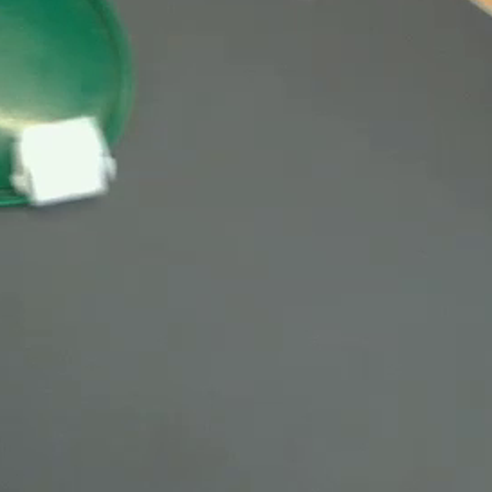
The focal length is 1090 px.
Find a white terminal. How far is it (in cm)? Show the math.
Pixel: (63, 163)
Opposite edges: (13, 169), (109, 152)
Size in pixels = sqrt((109 - 13)^2 + (169 - 152)^2) = 97 px
Actual size: about 3.1 cm
Depth = focal length * actual size / size in pixels = 1090 * 3.1 / 97 = 34.8 cm
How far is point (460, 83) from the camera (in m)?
0.37
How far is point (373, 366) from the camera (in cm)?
36.7
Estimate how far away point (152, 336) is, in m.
0.36
